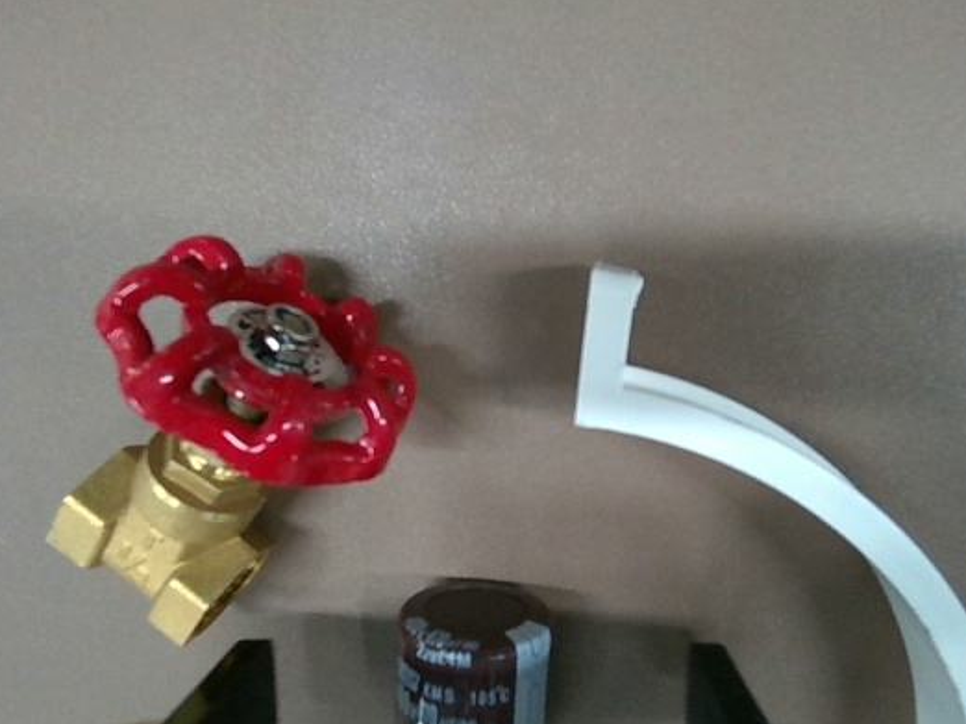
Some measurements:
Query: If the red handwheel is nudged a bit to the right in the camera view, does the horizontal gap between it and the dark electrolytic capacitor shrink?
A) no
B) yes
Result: B)
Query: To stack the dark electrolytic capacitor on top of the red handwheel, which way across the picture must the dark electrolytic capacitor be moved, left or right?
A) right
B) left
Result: B)
